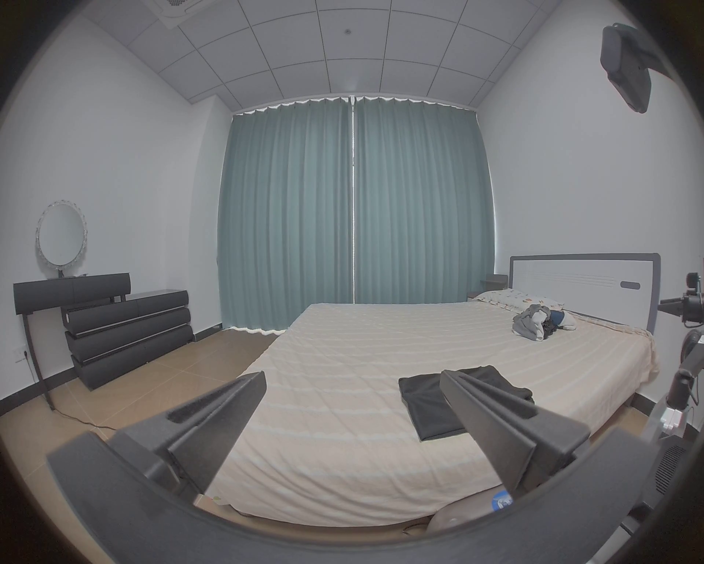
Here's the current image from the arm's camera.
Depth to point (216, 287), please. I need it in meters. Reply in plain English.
From the look of it, point (216, 287) is 2.00 metres from the camera.
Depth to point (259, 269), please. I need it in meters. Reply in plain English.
From the look of it, point (259, 269) is 2.02 metres from the camera.
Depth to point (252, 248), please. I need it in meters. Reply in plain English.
From the look of it, point (252, 248) is 2.00 metres from the camera.
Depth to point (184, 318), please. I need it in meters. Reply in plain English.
From the look of it, point (184, 318) is 1.52 metres from the camera.
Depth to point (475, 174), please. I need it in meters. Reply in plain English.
From the look of it, point (475, 174) is 1.85 metres from the camera.
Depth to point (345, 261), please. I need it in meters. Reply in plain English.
From the look of it, point (345, 261) is 2.00 metres from the camera.
